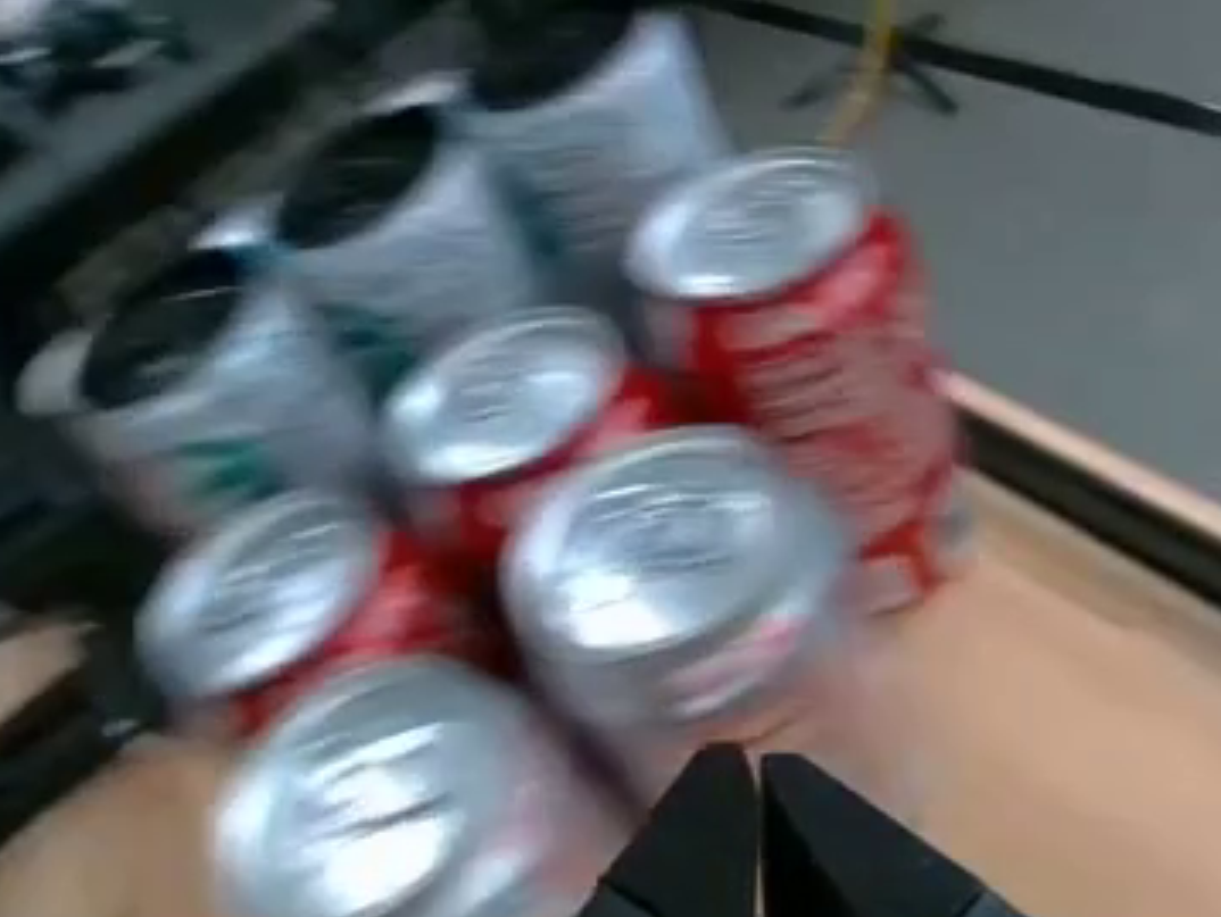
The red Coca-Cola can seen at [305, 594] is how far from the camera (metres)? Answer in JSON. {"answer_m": 0.234}
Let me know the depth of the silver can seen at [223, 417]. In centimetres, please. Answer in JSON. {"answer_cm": 25.6}
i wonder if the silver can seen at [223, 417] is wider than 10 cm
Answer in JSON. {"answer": false}
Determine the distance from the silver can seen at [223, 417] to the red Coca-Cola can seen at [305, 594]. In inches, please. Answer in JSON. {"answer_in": 2.1}
